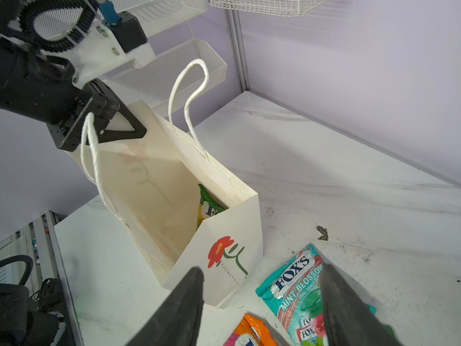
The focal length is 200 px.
If a conveyor moved the teal packet at (289,291) sideways until it reached the gripper, would it carry the teal packet at (289,291) right or left in the camera image? Left.
From the camera's view, which side of the gripper, left or right, is opposite the side the dark stain at (319,228) is on? Left.
Pushing the paper bag at (146,173) from its right side in the image, would it travel toward the edge or the middle of the photo? The edge.
